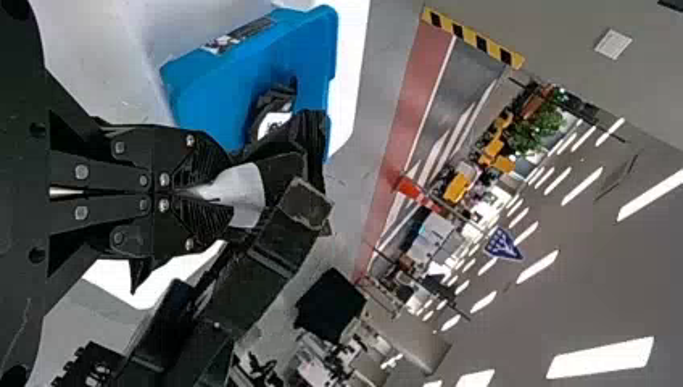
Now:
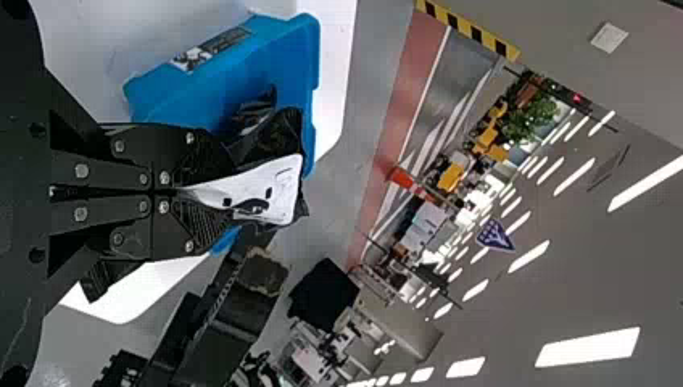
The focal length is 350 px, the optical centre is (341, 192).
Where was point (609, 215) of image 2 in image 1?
[619, 224]
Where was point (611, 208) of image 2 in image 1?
[620, 217]
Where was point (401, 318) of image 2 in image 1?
[408, 331]
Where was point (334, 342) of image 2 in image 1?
[340, 355]
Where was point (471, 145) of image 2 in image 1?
[477, 156]
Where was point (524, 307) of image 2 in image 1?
[533, 318]
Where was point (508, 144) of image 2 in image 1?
[514, 155]
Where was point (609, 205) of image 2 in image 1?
[618, 214]
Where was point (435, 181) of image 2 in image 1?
[441, 192]
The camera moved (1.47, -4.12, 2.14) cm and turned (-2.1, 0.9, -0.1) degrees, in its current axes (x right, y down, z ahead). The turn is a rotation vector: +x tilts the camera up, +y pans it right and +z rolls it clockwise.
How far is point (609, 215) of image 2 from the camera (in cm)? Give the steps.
Match in image 1: (619, 224)
Lens distortion: small
Corrected for the turn = (619, 224) rotated by (2.1, -0.9, 0.1) degrees = (609, 211)
Shift in y = 211 - 215 = -4 px, too small to triangulate
Depth ≈ 418.3 cm
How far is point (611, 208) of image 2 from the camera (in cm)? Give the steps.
Match in image 1: (620, 217)
Lens distortion: small
Corrected for the turn = (620, 217) rotated by (2.1, -0.9, 0.1) degrees = (611, 204)
Shift in y = 204 - 208 = -4 px, too small to triangulate
Depth ≈ 427.9 cm
